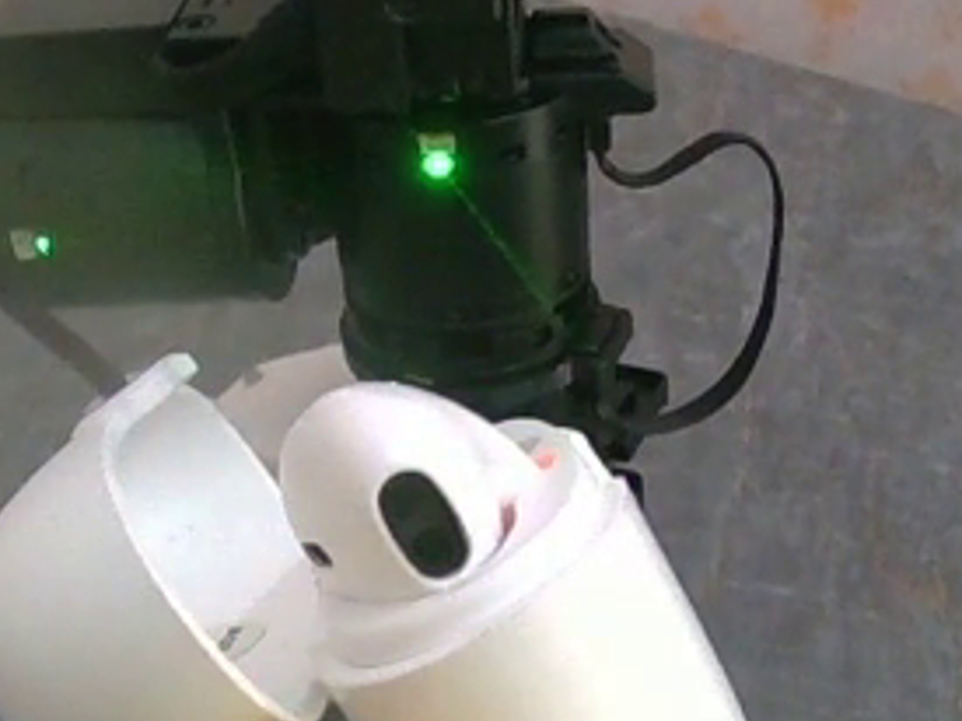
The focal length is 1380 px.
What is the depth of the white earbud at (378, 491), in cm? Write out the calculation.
Real size ~ 1.3 cm
Opposite edges: (285, 441), (492, 552)
Apparent size = sqrt((492 - 285)**2 + (552 - 441)**2) = 235 px
Depth = focal length * real size / apparent size = 1380 * 1.3 / 235 = 7.6 cm
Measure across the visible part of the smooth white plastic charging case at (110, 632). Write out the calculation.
Real size ~ 1.9 cm
Opposite edges: (0, 712), (282, 510)
Apparent size = sqrt((282 - 0)**2 + (712 - 510)**2) = 347 px
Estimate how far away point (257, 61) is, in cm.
26.1
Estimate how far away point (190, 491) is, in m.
0.073
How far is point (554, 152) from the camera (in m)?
0.281
